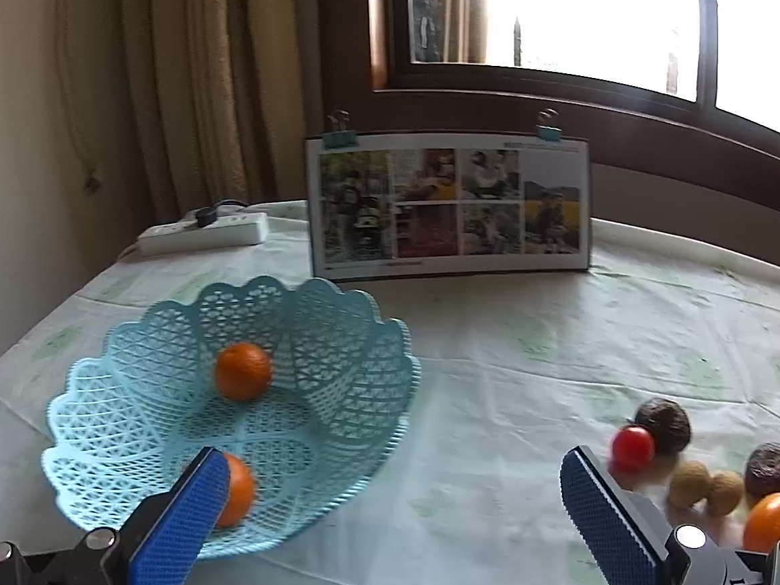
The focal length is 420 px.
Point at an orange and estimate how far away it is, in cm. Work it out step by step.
Pixel: (245, 366)
Opposite edges: (242, 342), (242, 401)
Apparent size = 401 - 342 = 59 px
Physical size: about 3.8 cm
Distance = focal length * physical size / apparent size = 420 * 3.8 / 59 = 27.1 cm
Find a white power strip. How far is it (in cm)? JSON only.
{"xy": [237, 230], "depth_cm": 48.3}
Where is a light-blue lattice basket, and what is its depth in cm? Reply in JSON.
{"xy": [136, 409], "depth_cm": 23.2}
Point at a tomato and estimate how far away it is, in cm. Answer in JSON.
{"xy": [633, 446], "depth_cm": 19.8}
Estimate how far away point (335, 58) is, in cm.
69.6
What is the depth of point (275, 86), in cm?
65.5
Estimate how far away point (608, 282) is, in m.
0.389
